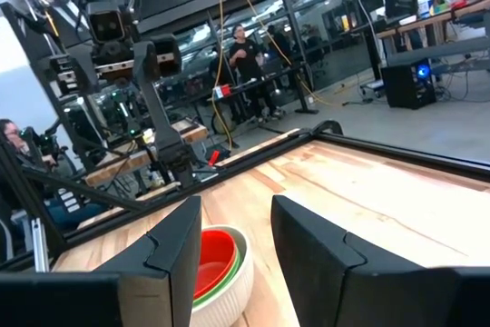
How far ahead of the fingertips is the green bowl located at (239, 257), measured along the gripper's pointing direction in cm?
Answer: 18.0
